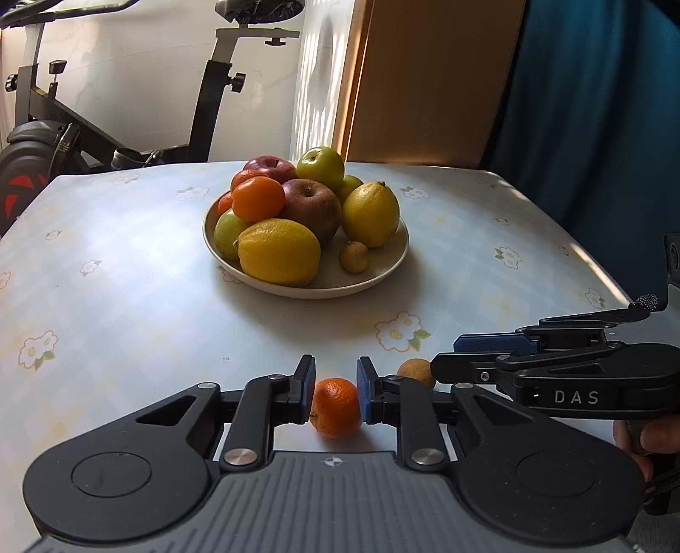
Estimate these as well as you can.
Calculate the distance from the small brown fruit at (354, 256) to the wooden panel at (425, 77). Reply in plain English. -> The distance of the small brown fruit from the wooden panel is about 16.0 inches.
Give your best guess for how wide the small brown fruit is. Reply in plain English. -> The breadth of the small brown fruit is about 1.1 inches.
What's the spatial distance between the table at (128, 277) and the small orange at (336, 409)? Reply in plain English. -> As the crow flies, the table to the small orange is 8.8 inches.
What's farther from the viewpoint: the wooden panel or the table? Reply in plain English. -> From the camera's viewpoint, the farther of the wooden panel and the table is the wooden panel.
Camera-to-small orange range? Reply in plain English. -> From where the picture was taken, the small orange is about 5.9 inches away.
